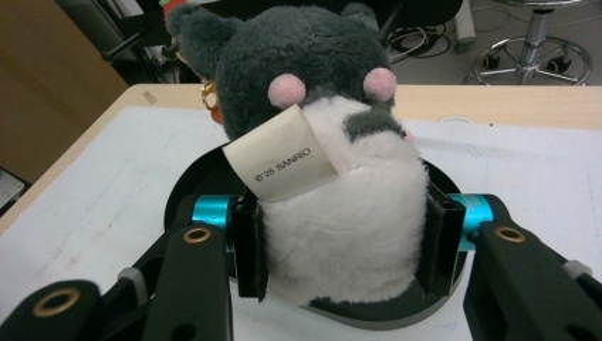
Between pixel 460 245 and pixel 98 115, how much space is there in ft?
6.554

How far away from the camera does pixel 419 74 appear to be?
4.462 feet

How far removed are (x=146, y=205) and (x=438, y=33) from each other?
157.4cm

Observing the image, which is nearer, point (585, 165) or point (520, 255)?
point (520, 255)

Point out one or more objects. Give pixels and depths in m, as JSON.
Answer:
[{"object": "tray", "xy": [398, 316], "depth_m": 0.206}]

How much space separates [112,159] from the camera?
47.8 centimetres

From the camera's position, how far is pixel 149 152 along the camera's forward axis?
0.460 metres

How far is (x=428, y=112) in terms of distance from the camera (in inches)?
14.36

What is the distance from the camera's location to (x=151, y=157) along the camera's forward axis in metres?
0.452

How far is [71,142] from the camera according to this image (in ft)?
5.291

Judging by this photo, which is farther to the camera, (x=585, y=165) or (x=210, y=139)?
(x=210, y=139)

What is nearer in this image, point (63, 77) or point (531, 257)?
point (531, 257)

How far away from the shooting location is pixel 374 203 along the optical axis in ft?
0.252

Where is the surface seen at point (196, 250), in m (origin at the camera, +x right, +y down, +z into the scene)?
(-0.022, 0.017, 0.064)

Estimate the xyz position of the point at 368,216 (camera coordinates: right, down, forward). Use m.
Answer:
(0.017, 0.012, 0.077)

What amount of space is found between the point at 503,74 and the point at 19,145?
81.90 inches

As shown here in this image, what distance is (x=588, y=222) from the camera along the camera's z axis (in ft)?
0.760

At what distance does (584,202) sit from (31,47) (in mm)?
1902
